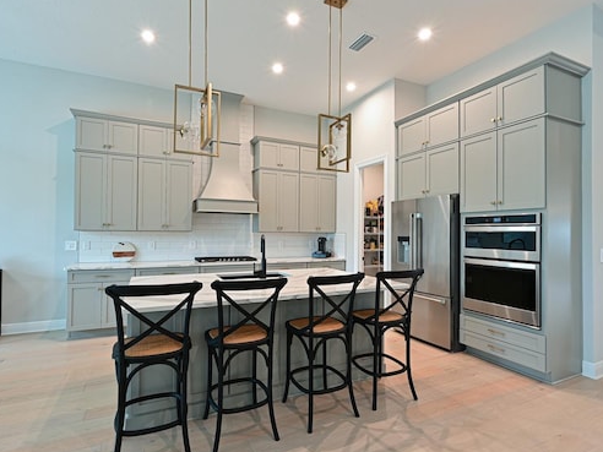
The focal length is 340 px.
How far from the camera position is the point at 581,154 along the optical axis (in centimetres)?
325

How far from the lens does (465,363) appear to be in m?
3.50

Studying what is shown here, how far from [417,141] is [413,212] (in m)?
0.92

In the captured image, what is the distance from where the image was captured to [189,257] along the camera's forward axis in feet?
16.8

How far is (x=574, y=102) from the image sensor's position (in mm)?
3225

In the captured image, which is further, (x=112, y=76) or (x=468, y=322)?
(x=112, y=76)

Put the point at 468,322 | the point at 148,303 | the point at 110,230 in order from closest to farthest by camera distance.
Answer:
1. the point at 148,303
2. the point at 468,322
3. the point at 110,230

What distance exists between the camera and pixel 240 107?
5606 mm

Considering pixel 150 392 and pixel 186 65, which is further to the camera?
pixel 186 65

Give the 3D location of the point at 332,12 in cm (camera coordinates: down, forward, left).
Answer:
(-209, 334, -30)

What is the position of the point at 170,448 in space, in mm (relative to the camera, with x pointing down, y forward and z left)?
(1369, 2023, 806)

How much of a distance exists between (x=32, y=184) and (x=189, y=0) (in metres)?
3.14

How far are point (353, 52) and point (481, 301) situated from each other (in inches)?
124

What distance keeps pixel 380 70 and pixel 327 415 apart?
4113 mm

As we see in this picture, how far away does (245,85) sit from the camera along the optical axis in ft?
16.2

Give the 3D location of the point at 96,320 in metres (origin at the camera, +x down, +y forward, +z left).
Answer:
(1.18, 4.08, 2.57)

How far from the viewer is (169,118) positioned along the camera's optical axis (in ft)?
16.6

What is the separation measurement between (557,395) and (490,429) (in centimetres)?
97

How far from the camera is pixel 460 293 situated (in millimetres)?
3786

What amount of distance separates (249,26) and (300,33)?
56cm

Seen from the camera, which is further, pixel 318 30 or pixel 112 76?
pixel 112 76

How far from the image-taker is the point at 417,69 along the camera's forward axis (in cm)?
452

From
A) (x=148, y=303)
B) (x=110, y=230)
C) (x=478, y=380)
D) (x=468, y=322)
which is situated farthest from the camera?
(x=110, y=230)
